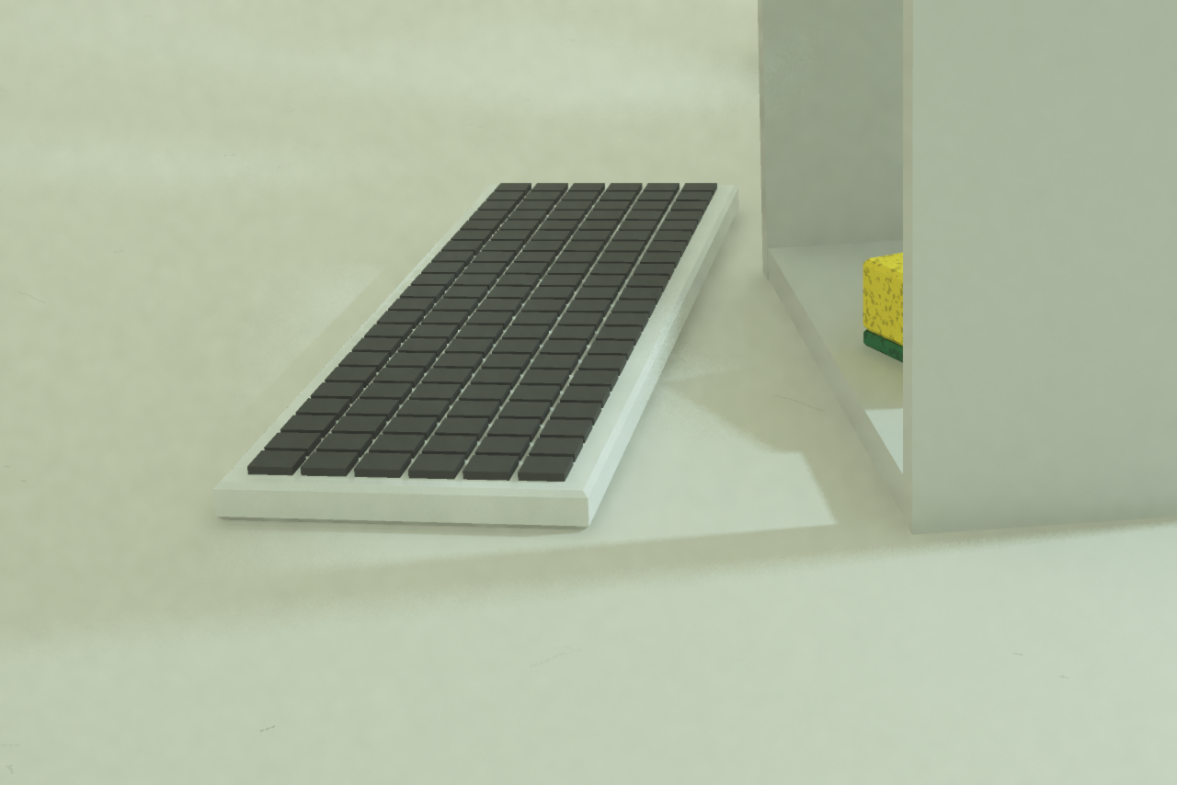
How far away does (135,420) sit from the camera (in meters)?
0.905

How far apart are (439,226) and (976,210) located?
1.606 feet

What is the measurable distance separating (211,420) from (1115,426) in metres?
0.349

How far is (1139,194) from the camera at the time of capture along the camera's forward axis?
731 mm

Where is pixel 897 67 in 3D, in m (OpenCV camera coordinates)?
(0.137, -0.144, 1.031)

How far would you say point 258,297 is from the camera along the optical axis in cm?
106.5

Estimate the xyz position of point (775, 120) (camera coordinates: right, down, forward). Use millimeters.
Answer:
(83, -121, 1034)

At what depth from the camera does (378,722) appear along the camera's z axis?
648mm

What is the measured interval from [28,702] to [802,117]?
1.620 feet

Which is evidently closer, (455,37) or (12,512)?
(12,512)

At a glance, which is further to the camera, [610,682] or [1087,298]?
[1087,298]

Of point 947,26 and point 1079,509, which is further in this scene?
point 1079,509

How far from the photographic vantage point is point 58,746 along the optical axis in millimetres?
641

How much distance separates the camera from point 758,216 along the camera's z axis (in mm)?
1168

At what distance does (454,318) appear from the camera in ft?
3.148

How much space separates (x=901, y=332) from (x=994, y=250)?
0.492 ft

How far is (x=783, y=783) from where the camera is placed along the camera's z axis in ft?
1.981
